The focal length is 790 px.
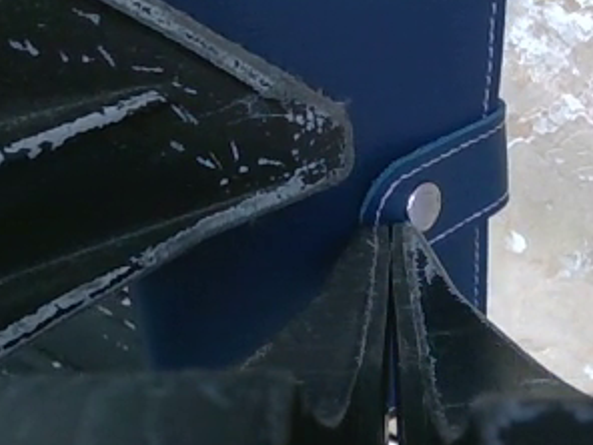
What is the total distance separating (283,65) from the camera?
5.09 inches

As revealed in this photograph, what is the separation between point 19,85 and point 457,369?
0.063 meters

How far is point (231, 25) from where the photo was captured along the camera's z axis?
4.80 inches

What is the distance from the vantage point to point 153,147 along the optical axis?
0.369 ft

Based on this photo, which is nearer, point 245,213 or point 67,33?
point 67,33

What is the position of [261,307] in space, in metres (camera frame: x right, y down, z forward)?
(-0.006, 0.015, 0.146)

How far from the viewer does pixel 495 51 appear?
0.503ft

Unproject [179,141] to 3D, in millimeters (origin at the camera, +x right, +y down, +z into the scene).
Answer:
(-16, -12, 114)

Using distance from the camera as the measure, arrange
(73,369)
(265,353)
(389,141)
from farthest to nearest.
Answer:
1. (73,369)
2. (389,141)
3. (265,353)

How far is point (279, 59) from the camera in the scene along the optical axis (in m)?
0.129

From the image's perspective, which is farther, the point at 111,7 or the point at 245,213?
the point at 245,213

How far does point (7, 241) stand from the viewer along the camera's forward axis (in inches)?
4.09

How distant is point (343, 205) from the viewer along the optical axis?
147mm

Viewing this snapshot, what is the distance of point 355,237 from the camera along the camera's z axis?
0.138 meters

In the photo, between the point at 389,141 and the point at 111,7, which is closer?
the point at 111,7

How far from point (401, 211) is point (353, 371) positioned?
7.1cm

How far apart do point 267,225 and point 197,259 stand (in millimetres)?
13

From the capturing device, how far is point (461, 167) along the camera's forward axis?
0.513 feet

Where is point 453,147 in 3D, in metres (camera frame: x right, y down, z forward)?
(0.031, -0.015, 0.153)

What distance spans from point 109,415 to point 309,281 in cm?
11.5

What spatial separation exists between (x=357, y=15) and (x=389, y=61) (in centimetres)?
1.2

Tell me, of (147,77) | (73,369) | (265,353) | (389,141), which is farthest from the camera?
(73,369)

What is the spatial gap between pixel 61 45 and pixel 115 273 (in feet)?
0.103
